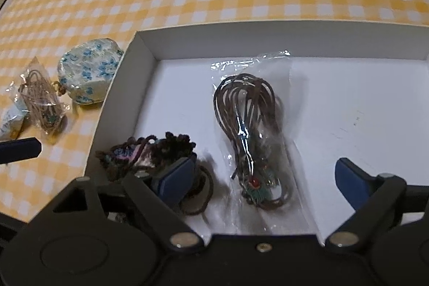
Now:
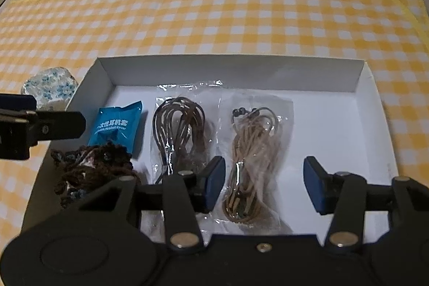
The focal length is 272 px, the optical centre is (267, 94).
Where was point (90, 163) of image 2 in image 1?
[148, 162]
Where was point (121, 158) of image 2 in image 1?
[185, 150]
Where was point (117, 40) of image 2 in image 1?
[152, 8]
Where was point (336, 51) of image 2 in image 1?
[400, 14]
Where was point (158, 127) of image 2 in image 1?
[221, 110]
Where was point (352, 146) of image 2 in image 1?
out of view
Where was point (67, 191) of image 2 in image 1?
hidden
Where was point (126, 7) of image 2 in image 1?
out of view
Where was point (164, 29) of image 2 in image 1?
out of view
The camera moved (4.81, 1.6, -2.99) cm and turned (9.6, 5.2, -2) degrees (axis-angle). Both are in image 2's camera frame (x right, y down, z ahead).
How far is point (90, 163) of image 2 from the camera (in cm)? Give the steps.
Match in image 1: (148, 162)
Lens distortion: too large to triangulate
Depth ≈ 19.7 cm
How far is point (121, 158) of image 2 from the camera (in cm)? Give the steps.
Match in image 1: (185, 150)
Lens distortion: too large to triangulate
Depth ≈ 21.9 cm
